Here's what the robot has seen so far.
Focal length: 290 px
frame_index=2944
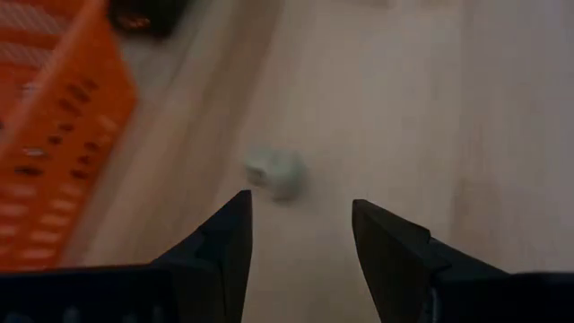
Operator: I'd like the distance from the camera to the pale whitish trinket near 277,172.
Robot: 0.140 metres
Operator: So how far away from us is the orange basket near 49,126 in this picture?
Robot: 0.107 metres
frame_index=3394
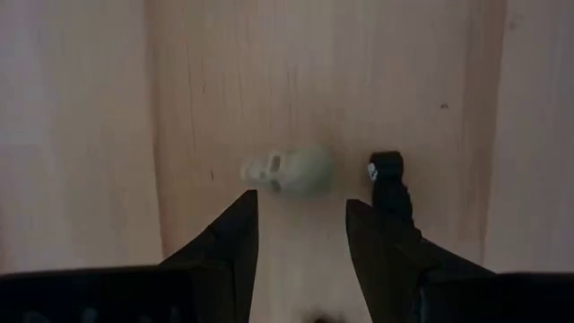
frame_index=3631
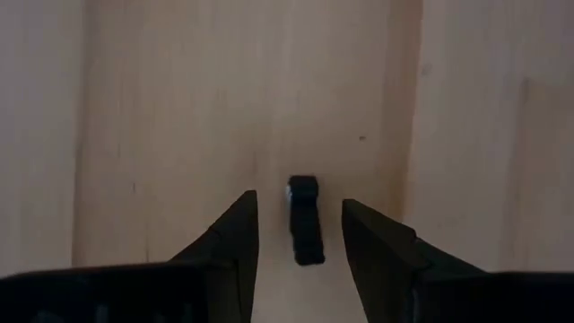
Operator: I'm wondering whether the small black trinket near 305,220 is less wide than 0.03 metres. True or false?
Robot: True
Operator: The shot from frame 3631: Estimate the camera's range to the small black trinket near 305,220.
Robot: 0.115 metres
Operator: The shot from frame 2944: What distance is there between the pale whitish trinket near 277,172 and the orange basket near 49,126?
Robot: 0.092 metres
